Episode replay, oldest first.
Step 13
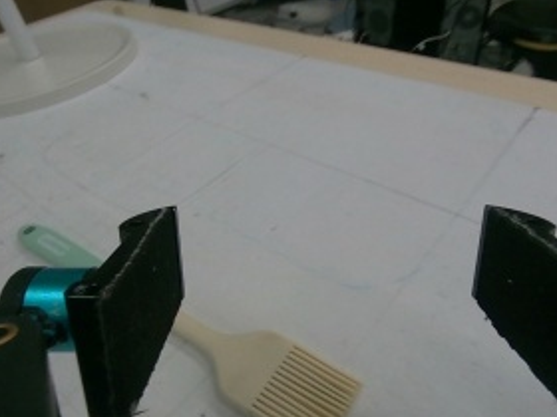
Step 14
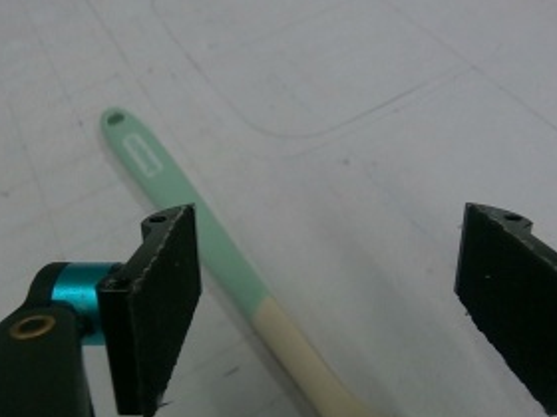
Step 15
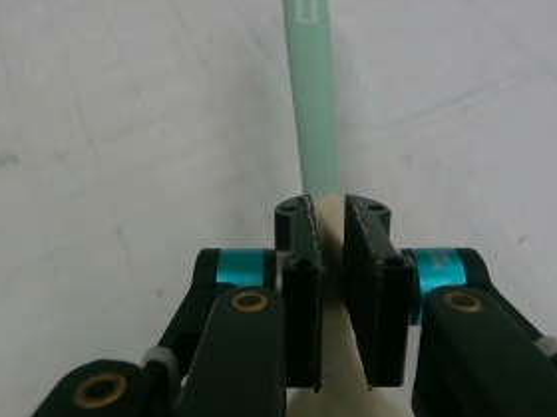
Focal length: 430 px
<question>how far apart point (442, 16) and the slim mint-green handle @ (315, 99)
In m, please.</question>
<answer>0.119 meters</answer>
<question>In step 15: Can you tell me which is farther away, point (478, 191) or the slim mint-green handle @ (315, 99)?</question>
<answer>point (478, 191)</answer>
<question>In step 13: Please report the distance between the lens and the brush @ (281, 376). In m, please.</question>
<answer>0.161 meters</answer>
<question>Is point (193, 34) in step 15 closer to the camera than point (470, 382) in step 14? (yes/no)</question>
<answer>no</answer>
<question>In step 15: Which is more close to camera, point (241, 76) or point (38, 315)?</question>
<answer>point (38, 315)</answer>
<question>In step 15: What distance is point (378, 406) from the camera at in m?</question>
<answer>0.097 meters</answer>
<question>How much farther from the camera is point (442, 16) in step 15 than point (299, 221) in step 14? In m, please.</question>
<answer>0.048 meters</answer>
